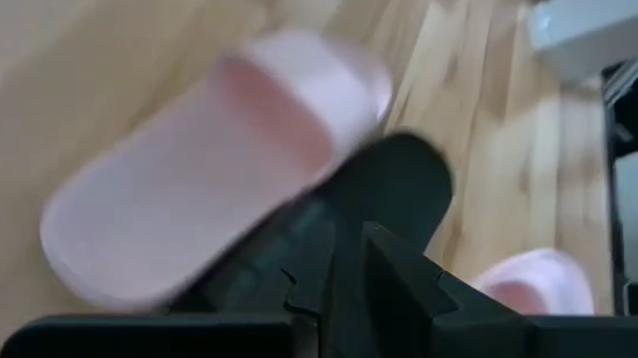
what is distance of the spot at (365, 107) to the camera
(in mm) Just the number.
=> 239
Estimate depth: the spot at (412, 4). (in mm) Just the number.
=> 409
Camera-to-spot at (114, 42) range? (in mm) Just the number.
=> 238
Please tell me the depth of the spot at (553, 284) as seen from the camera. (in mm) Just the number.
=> 292
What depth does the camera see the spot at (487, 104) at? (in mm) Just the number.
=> 411
